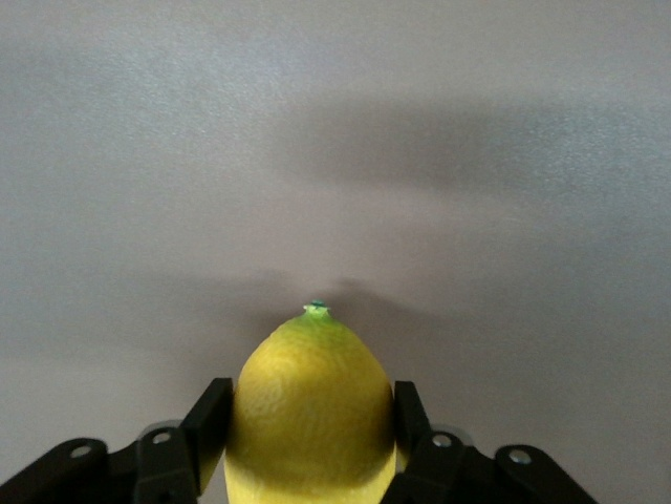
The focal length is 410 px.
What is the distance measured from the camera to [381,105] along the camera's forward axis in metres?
0.163

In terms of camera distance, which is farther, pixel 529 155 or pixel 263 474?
pixel 529 155

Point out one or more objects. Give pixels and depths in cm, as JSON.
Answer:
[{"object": "lemon", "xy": [310, 411], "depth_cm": 12.8}]

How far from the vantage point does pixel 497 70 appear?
0.157m

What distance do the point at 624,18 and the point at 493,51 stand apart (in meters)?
0.048

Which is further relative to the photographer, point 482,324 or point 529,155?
point 482,324

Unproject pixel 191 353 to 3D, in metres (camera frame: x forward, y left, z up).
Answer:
(0.201, 0.073, -0.048)

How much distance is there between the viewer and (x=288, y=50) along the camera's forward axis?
6.22 inches

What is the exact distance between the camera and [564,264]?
0.589ft

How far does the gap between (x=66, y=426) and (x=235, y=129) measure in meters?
0.185

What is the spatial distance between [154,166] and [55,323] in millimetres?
98

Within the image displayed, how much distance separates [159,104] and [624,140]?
0.190 meters

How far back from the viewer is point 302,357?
0.138 m

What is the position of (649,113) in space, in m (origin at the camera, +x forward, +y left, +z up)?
(0.160, -0.123, 0.056)

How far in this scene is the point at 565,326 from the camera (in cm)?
18.8

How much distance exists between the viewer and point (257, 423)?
0.130m

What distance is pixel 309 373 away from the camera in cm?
13.4

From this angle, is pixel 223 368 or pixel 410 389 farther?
pixel 223 368
